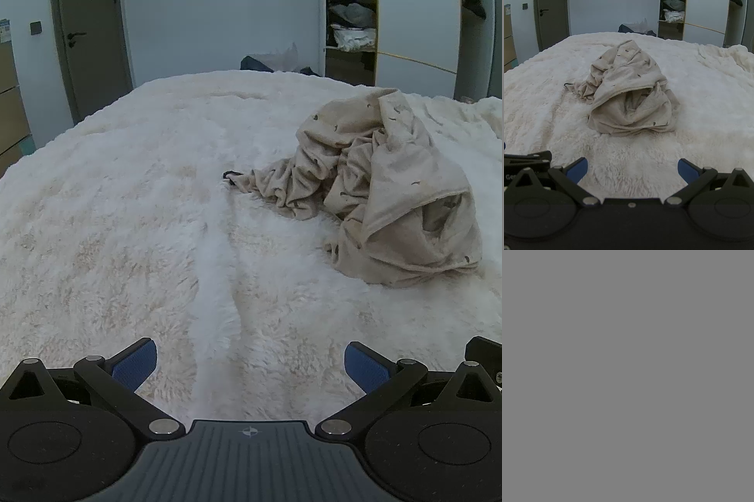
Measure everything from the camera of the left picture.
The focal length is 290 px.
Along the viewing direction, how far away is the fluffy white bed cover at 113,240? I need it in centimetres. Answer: It's roughly 30.0 centimetres from the lens.
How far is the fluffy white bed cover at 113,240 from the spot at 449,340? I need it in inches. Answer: roughly 13.7 inches
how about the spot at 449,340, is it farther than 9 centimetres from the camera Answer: yes
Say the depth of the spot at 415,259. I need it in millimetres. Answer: 228 millimetres.
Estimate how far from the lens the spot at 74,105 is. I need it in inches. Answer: Roughly 70.8 inches from the viewpoint.
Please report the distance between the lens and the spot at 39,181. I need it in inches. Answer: The camera is 17.7 inches from the spot at 39,181.
